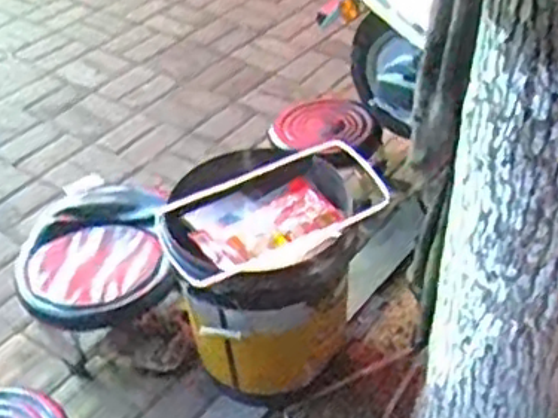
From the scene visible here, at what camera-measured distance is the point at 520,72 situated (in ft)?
3.08

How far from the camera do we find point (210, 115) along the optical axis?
255.7cm

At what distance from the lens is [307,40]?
277.6 cm

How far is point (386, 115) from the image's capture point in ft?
7.69

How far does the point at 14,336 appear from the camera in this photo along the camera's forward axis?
1.92 m

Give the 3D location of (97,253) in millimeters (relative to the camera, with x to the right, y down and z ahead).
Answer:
(-392, 97, 1864)

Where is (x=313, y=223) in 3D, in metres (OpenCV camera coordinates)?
(0.065, 0.028, 1.603)

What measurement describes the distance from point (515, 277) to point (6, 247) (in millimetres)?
1441

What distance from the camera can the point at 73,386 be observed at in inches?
72.56

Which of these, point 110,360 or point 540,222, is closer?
point 540,222

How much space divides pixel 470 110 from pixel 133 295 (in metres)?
0.87

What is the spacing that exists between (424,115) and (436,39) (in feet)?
0.39

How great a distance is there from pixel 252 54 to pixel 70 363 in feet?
4.42

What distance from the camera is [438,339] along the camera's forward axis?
1340 mm

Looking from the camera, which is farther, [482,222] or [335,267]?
[335,267]

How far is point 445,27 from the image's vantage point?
3.632 ft

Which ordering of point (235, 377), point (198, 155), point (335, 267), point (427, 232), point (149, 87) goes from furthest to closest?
point (149, 87) → point (198, 155) → point (235, 377) → point (335, 267) → point (427, 232)

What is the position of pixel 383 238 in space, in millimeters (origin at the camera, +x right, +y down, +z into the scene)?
(259, 74, 2092)

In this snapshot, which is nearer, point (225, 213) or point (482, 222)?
point (482, 222)

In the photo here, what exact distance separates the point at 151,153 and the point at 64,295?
34.74 inches

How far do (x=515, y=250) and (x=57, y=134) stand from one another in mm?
1689

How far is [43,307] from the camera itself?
175.1 cm

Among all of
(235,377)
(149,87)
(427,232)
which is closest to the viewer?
(427,232)
